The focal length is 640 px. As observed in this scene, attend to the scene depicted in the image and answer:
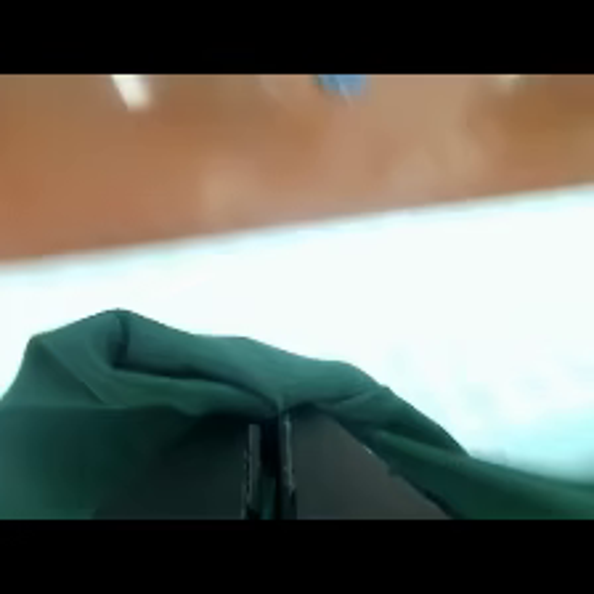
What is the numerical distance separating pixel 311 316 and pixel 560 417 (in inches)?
12.48

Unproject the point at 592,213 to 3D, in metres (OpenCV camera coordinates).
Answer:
(0.499, -0.149, 1.007)

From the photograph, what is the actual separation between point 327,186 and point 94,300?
15.36 inches

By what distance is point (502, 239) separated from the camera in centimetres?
93.5

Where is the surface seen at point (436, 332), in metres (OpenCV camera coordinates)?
(0.201, 0.032, 0.803)

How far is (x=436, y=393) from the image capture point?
0.74 metres

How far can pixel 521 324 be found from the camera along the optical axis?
2.737 ft

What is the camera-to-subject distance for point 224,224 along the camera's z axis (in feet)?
2.83

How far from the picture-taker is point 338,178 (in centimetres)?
96.1

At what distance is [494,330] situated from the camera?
2.692 ft

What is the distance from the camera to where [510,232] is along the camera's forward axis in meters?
0.95

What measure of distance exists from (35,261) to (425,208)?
55.3cm

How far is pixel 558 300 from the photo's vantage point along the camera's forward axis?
873 mm

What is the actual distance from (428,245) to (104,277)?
0.45m

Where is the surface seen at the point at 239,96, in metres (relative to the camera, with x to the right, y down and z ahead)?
(-0.058, -0.332, 1.005)

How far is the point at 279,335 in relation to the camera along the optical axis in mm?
761

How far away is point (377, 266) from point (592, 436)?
332 millimetres

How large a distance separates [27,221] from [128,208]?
0.420ft
